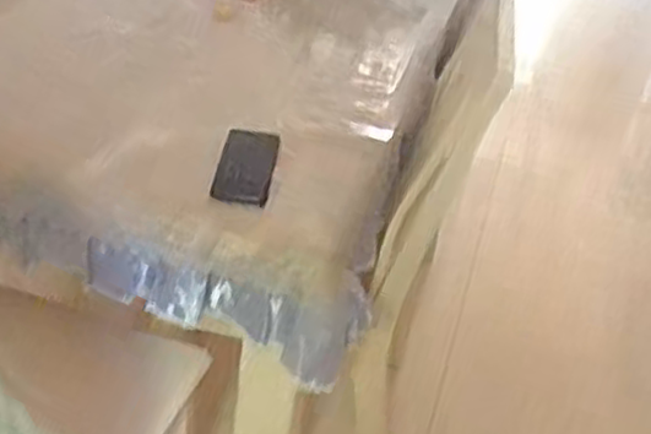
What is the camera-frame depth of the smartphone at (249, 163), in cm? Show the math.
Edge pixels: (254, 130), (236, 203)
Real size across the line of sight ≈ 10.5 cm
Size in the image = √((254 − 236)² + (203 − 130)²) = 75 px
Focal length ≈ 850 px
Distance = focal length × real size / size in the image = 850 × 10.5 / 75 = 119.0 cm
